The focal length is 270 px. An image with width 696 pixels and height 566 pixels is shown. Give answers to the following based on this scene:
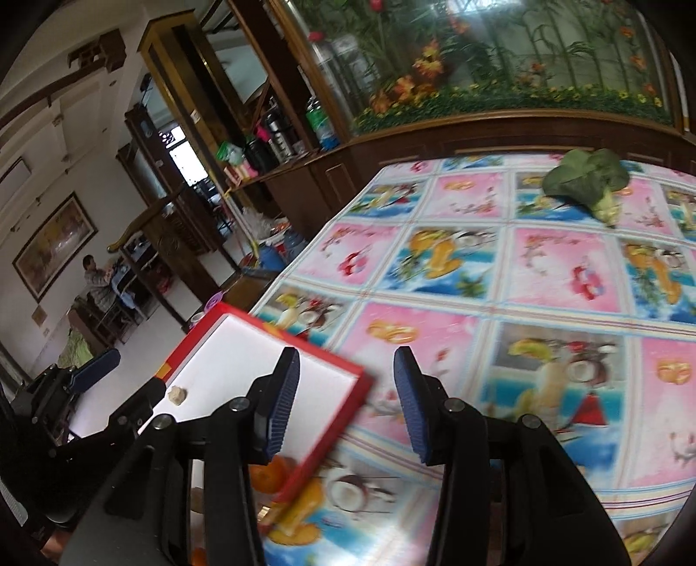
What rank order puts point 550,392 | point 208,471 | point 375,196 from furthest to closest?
point 375,196, point 550,392, point 208,471

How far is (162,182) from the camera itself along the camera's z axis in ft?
9.16

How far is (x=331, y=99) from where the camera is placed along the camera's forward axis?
45.26 inches

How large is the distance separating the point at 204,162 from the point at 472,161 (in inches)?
85.27

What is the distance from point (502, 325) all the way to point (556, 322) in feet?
0.17

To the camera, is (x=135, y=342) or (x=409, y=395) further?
(x=135, y=342)

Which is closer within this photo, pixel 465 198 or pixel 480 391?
pixel 480 391

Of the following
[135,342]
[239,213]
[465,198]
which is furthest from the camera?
[135,342]

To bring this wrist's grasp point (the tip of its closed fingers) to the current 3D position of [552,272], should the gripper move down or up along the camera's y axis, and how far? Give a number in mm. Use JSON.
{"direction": "up", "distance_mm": 51}

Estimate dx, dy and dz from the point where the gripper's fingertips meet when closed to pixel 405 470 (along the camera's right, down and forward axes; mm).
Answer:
(41, 93, 24)

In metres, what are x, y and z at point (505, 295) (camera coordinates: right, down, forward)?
(0.154, 0.008, 0.224)

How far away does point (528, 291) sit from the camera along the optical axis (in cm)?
21.4

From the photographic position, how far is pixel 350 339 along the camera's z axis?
0.27 metres

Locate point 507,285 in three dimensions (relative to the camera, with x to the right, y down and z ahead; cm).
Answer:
(16.1, -0.1, 23.1)

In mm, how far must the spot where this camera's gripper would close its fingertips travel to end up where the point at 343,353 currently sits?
134

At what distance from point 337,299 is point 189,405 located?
0.23m

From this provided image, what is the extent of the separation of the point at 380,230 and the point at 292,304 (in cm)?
17.6

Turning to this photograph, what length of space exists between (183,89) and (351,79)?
137.0cm

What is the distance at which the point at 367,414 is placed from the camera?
0.20 meters

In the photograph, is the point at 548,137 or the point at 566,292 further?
the point at 548,137

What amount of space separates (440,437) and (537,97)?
129.1 centimetres

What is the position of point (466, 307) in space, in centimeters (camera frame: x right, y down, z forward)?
(11.5, 1.9, 23.6)

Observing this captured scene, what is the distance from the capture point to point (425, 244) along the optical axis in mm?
334

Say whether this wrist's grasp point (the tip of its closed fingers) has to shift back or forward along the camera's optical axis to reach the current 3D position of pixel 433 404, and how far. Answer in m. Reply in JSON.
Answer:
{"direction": "back", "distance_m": 0.049}

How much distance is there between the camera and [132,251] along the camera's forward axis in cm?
303.4

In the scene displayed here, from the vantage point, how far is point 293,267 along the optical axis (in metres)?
0.41

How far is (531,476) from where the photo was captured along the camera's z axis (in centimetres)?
4.5
